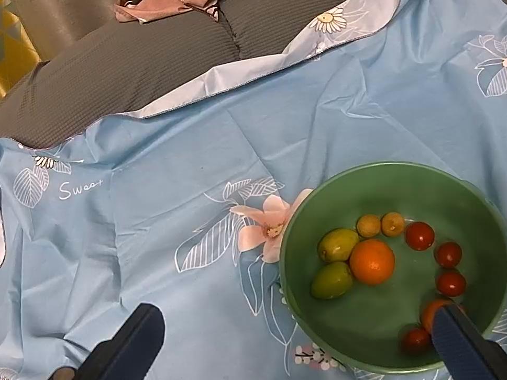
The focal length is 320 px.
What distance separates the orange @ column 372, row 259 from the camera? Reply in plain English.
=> From the lens, the orange @ column 372, row 259 is about 30.3cm away.
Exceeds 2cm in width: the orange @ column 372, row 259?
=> Yes.
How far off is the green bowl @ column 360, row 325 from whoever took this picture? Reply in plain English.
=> The camera is separated from the green bowl @ column 360, row 325 by 29.9cm.
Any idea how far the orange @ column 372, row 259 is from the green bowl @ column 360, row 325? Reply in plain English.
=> Measured point to point, the orange @ column 372, row 259 and the green bowl @ column 360, row 325 are 6.6cm apart.
